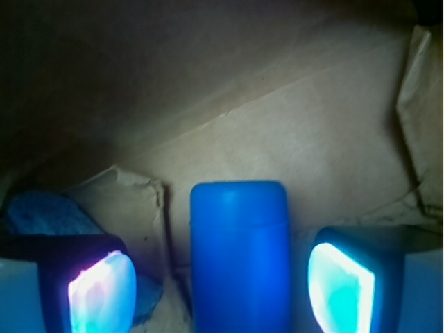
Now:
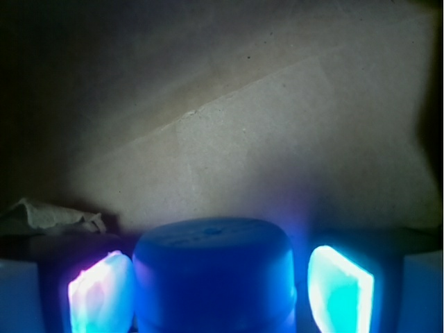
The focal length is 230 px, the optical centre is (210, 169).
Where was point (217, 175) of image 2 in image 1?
[240, 157]
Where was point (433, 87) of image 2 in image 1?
[397, 95]
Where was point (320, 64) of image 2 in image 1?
[312, 82]
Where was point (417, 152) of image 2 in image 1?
[383, 140]
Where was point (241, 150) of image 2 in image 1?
[257, 140]
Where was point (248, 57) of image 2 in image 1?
[262, 78]
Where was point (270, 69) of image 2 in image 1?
[277, 86]
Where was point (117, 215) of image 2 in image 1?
[169, 185]
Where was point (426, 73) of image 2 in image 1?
[391, 85]
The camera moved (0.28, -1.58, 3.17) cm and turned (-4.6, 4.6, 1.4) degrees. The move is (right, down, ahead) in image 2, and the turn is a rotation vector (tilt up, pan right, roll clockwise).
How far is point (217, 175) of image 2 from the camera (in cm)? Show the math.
Match in image 1: (240, 157)
Lens distortion: small
Corrected for the turn = (240, 157) rotated by (4.6, -4.6, -1.4) degrees = (221, 138)
Shift in y = 138 - 175 = -37 px
Pixels from centre = 138 - 169 = -31 px
Depth = (focal length × move down - pixels from centre × move ahead) / shift = (230 × (-1.58) - (-31) × 3.17) / (-37) = (-363.4 - (-98.27)) / (-37) = -265.13 / (-37) = 7.2 cm
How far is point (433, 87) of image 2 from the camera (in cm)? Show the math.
Match in image 1: (397, 95)
Lens distortion: too large to triangulate
Depth ≈ 6.2 cm
